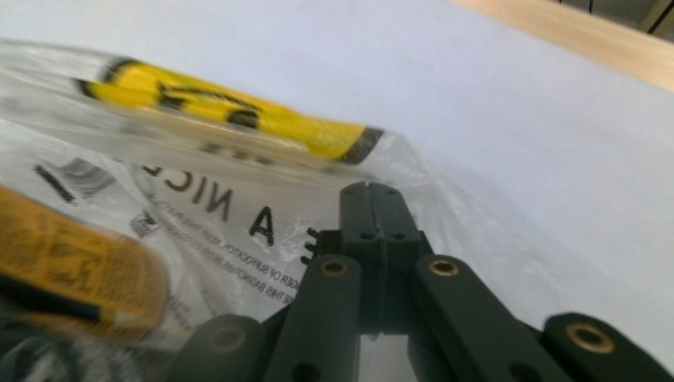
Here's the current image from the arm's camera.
Is the spot at (401, 16) further back in the scene than the spot at (549, 191)? Yes or no? Yes
If you measured straight from the spot at (301, 66) to the spot at (401, 16) with a ruler, what would you get, in centimetres? About 8.0 cm
Depth-wise, which is further back, the spot at (372, 19) or the spot at (274, 204)? The spot at (372, 19)
Distance of the spot at (549, 86) from the lens, in centimetres? About 19.4 cm
I'd like the distance from the camera to the spot at (402, 220). [centimetres] About 8.9 cm
Report the depth value at the spot at (301, 66). [centimetres] About 22.3 cm
How much is the distance from the spot at (274, 204) to the spot at (549, 191), in centimetres? About 13.1 cm
